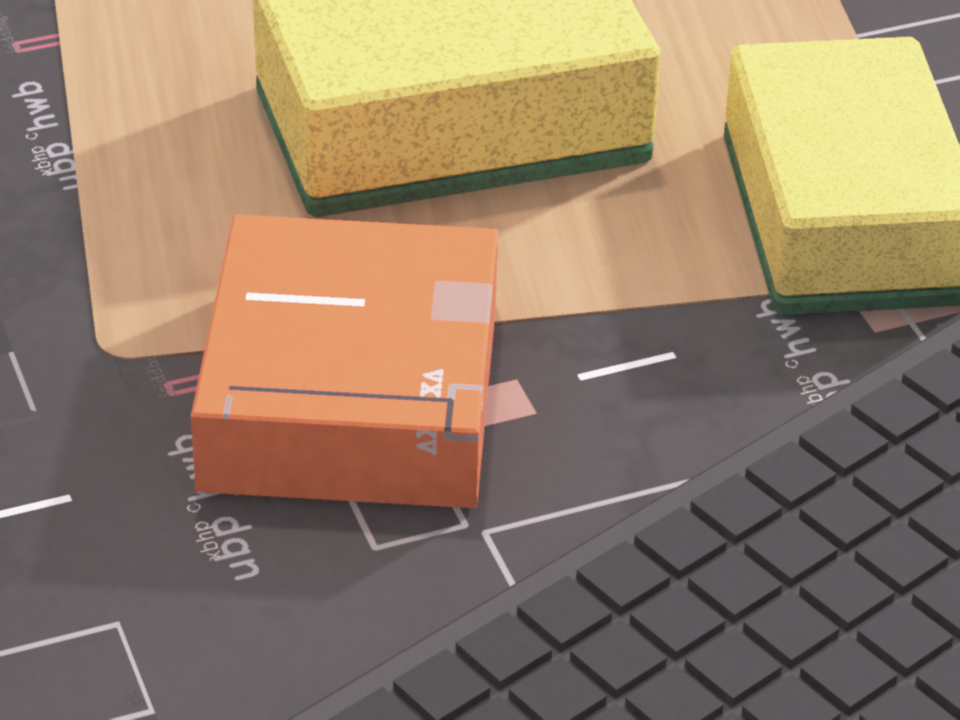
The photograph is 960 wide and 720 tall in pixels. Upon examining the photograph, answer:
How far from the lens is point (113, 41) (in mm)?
893

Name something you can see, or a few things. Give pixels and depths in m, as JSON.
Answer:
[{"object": "box", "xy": [347, 362], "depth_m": 0.740}]

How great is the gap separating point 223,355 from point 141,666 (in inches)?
3.46

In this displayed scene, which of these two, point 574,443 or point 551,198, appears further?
point 551,198

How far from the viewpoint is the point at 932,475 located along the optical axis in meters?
0.729

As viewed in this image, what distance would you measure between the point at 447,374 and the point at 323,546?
2.11 inches

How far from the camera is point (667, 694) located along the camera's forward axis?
0.671m

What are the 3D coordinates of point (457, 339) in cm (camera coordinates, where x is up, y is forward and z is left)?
(0.5, 74.8, 0.6)

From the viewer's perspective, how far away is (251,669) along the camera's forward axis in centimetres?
69.7

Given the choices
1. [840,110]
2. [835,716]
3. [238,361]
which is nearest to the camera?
[835,716]

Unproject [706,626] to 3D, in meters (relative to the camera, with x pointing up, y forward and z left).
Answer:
(-0.063, 0.687, -0.053)

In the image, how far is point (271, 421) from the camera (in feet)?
2.374

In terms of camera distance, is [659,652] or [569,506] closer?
[659,652]

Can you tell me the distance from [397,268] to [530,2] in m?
0.114

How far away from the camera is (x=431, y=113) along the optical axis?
81.6 cm

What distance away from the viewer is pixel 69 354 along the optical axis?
0.783m

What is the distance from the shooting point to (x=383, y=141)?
81.7cm

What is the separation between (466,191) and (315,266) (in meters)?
0.083
